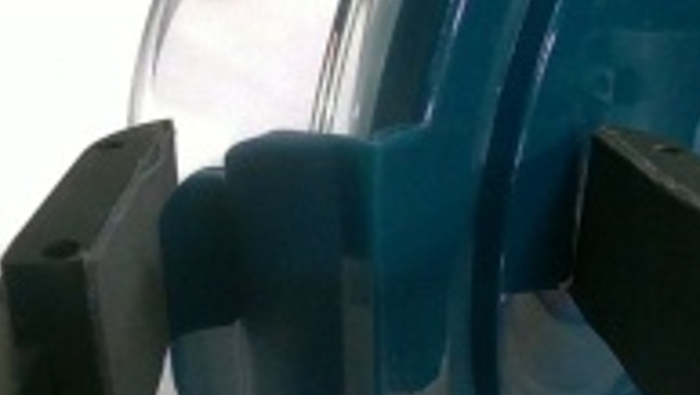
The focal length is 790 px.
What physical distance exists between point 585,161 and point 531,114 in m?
0.020

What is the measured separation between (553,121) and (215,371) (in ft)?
0.187

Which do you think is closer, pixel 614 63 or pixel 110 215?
pixel 110 215

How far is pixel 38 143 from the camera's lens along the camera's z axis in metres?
0.198

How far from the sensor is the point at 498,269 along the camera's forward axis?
9.7 centimetres

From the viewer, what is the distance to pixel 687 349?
8.6 cm

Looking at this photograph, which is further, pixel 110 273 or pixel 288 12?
pixel 288 12

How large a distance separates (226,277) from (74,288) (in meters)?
0.024

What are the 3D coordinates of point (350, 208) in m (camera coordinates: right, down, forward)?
(0.000, 0.001, 0.081)

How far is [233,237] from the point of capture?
9.2cm

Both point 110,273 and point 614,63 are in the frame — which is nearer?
point 110,273

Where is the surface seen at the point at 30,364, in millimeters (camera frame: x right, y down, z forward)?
(-30, 16, 73)

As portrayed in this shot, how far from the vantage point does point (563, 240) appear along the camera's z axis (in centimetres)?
11.0

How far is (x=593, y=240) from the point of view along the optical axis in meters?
0.107

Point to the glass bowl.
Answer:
(270, 1)

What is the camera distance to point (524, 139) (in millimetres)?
96

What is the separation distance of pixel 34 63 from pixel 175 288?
135 millimetres

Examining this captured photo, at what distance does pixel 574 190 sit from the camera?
111 millimetres
